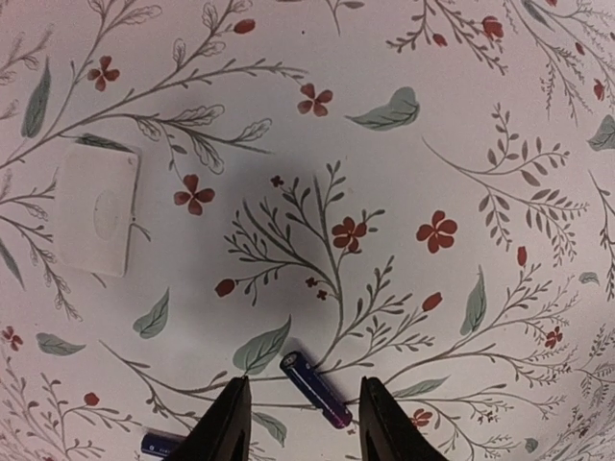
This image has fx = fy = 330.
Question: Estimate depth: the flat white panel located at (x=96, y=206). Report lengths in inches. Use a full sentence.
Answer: In this image, the depth of the flat white panel located at (x=96, y=206) is roughly 4.2 in.

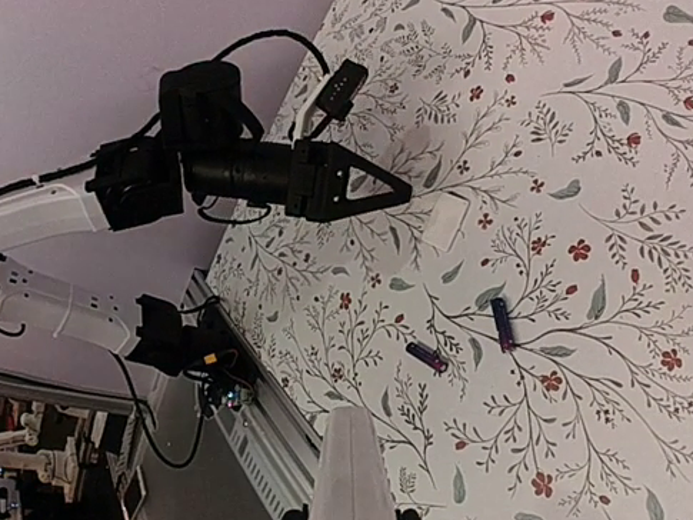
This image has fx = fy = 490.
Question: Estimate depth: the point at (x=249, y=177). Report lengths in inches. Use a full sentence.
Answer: In this image, the depth of the point at (x=249, y=177) is roughly 16.2 in.

